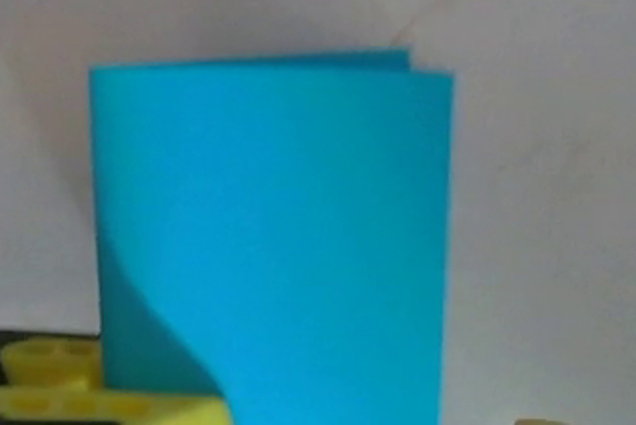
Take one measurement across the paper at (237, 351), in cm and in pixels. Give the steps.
Real size ≈ 8.7 cm
Endpoints: (104, 351), (441, 351)
Size in the image = 441 - 104 = 337 px
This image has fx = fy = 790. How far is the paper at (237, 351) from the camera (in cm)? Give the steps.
Depth = focal length × real size / size in the image = 790 × 8.7 / 337 = 20.4 cm
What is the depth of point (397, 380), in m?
0.194
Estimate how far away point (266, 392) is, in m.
0.202
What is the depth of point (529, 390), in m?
0.170
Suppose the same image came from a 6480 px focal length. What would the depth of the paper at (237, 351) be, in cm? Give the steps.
Depth = focal length × real size / size in the image = 6480 × 8.7 / 337 = 167.3 cm
